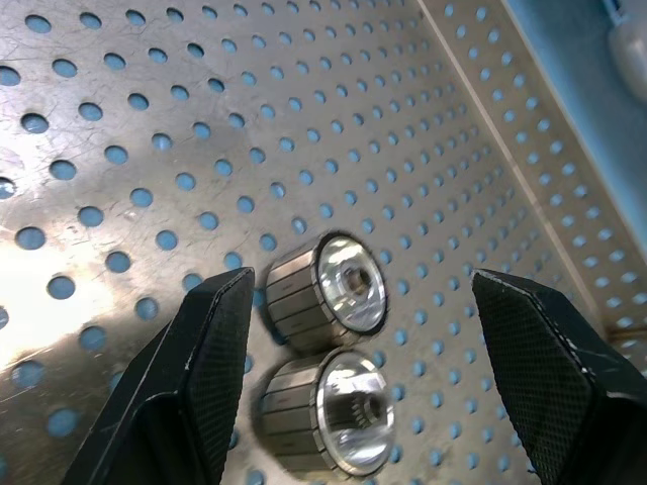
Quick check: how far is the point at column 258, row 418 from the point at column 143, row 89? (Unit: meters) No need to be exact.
It's about 0.11 m.
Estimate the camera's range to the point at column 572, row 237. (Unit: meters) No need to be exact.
Looks like 0.26 m.
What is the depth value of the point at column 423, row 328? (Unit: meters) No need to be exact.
Depth: 0.17 m.
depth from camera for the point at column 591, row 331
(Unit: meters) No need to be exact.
The point at column 591, row 331 sits about 0.07 m away.
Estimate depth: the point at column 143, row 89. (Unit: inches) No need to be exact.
About 5 in.
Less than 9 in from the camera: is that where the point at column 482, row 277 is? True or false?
True.
